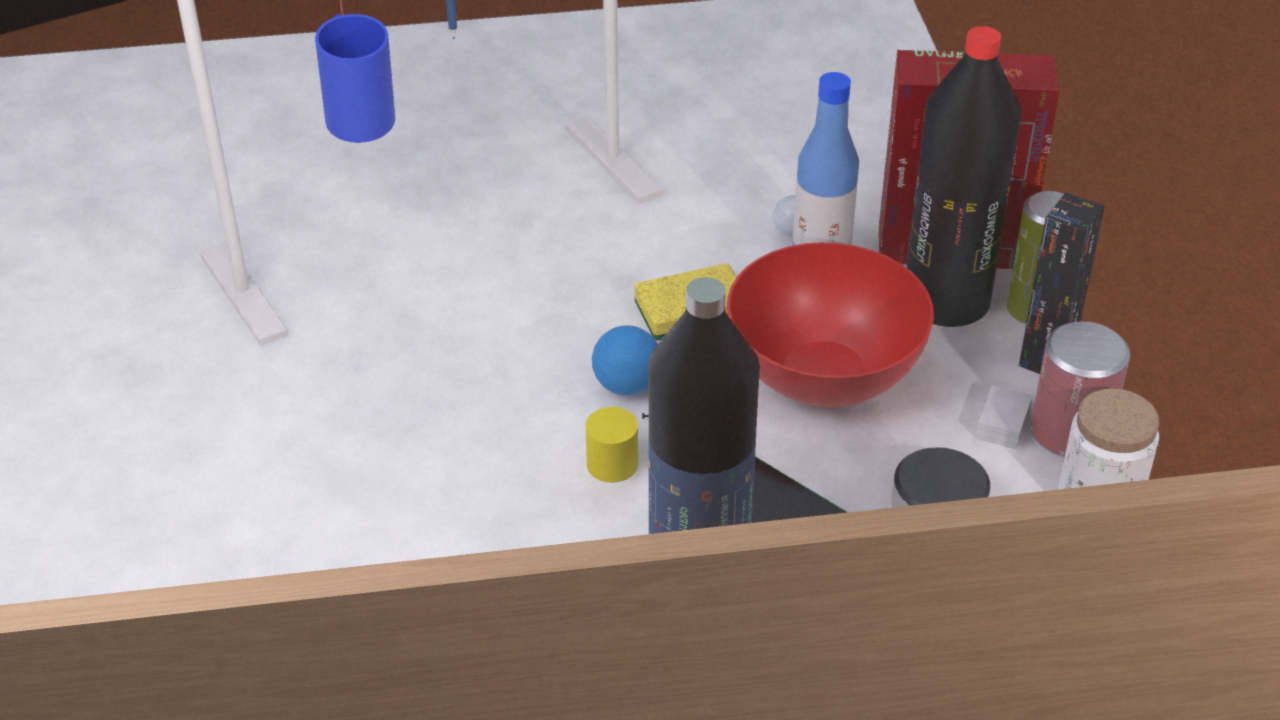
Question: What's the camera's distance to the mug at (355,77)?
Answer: 5.6 ft.

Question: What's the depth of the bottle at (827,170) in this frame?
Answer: 5.9 ft.

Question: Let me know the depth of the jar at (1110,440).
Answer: 5.2 ft.

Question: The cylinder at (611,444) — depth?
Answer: 5.4 ft.

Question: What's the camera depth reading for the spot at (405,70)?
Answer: 7.2 ft.

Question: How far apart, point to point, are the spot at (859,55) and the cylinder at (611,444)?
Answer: 2.5 ft.

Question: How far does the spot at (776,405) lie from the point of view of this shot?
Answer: 5.8 ft.

